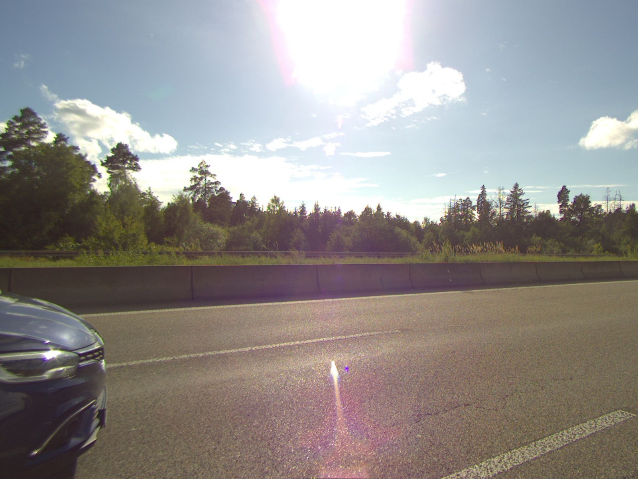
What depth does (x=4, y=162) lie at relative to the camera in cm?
5431

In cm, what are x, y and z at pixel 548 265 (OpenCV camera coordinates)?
(1019, 112, 1692)

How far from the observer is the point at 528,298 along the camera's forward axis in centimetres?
1035

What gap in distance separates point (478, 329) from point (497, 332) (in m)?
0.33

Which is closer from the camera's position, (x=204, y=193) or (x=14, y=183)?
(x=14, y=183)

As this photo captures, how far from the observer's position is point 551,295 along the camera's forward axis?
10.8 meters

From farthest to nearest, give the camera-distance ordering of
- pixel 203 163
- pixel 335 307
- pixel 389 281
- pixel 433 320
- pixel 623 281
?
pixel 203 163 > pixel 623 281 > pixel 389 281 > pixel 335 307 > pixel 433 320

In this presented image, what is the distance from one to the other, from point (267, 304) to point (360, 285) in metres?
4.08

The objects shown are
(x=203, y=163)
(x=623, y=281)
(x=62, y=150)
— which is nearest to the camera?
(x=623, y=281)

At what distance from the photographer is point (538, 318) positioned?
7.58 metres

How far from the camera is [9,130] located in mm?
53930

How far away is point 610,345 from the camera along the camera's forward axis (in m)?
5.82

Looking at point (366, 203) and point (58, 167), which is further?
point (366, 203)

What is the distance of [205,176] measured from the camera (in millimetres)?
77735

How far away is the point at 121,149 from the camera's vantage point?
71427mm

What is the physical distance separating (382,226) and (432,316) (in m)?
70.7

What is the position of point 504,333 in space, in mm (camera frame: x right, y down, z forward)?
(3072, 1488, 6346)

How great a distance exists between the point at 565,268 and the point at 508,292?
26.7ft

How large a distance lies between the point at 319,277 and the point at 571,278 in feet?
40.3

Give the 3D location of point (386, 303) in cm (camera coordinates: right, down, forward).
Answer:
(159, 145, 916)

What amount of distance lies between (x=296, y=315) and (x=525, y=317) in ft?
15.3

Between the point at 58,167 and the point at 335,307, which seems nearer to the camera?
the point at 335,307

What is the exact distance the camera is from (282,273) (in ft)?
36.4
